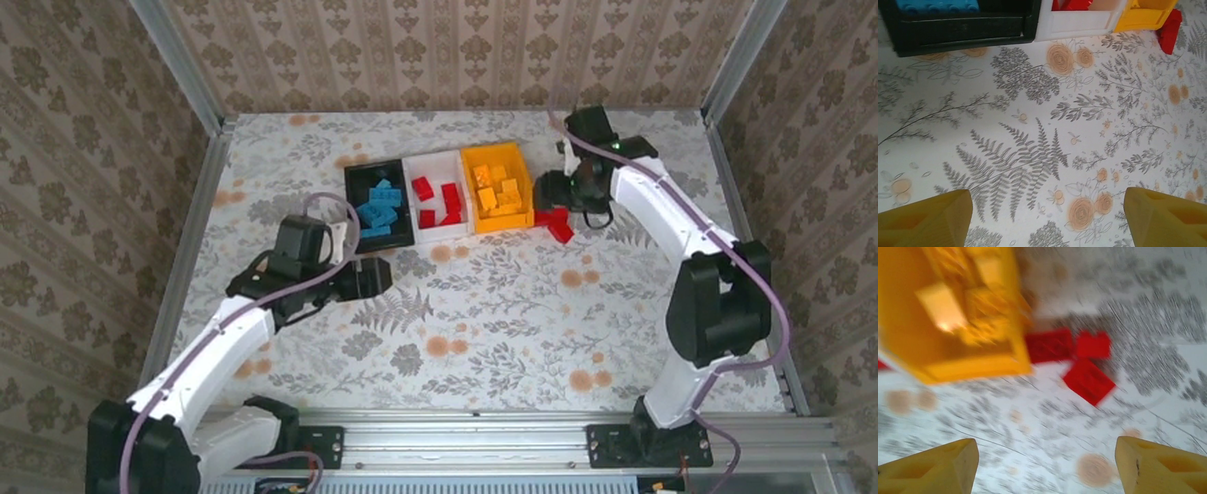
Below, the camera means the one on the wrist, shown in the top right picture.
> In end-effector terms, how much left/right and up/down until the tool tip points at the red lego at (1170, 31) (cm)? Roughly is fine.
22 cm right / 7 cm up.
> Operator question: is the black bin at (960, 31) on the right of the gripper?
No.
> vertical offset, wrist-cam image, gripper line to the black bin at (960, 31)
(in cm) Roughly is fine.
7 cm up.
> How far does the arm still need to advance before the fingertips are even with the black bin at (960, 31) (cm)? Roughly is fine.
11 cm.
